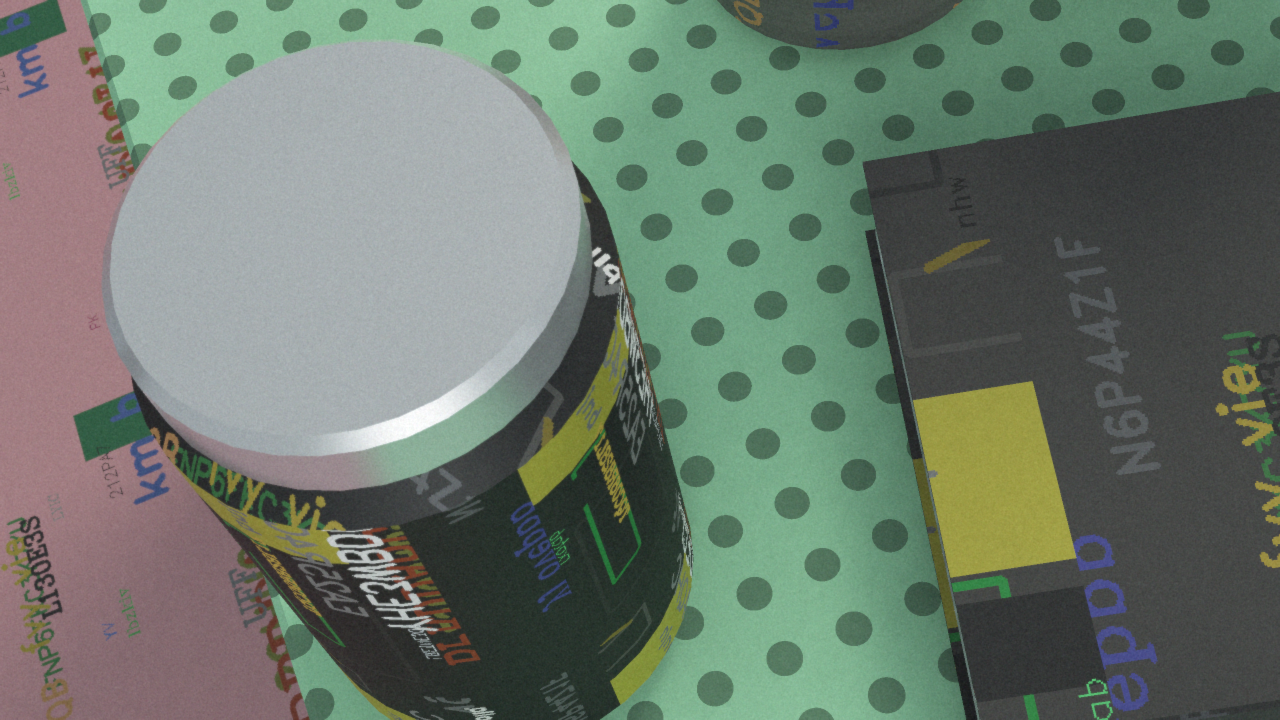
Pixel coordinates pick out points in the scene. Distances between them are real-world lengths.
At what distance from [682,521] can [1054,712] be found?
0.247ft

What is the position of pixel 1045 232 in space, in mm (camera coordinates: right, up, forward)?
(79, 25, 363)

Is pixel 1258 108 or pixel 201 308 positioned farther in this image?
pixel 1258 108

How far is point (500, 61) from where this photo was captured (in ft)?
1.429

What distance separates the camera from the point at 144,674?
3.871ft

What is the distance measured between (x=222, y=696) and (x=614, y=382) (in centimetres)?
95.2

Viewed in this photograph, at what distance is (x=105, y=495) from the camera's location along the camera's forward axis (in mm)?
1245

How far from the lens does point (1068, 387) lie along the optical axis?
34.7 centimetres

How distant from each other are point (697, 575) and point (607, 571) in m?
0.065

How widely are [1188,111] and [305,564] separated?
8.04 inches

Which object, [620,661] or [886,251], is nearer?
[620,661]

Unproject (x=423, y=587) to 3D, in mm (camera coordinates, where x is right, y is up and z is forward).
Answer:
(-32, -34, 277)

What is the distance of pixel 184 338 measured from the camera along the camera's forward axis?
0.252m

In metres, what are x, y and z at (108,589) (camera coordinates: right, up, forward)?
(-0.347, -0.150, 1.212)

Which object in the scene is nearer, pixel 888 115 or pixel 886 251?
pixel 886 251

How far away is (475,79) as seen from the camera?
26.7 centimetres

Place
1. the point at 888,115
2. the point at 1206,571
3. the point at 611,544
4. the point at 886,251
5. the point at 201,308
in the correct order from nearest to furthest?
the point at 201,308 < the point at 611,544 < the point at 1206,571 < the point at 886,251 < the point at 888,115

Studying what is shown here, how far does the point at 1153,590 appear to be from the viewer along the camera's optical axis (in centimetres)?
32.6

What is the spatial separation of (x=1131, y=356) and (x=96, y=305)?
108.4 cm

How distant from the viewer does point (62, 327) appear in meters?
1.315

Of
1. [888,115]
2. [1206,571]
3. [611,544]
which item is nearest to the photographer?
[611,544]

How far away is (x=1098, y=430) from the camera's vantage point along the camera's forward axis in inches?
13.47

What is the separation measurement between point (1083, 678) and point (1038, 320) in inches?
2.80
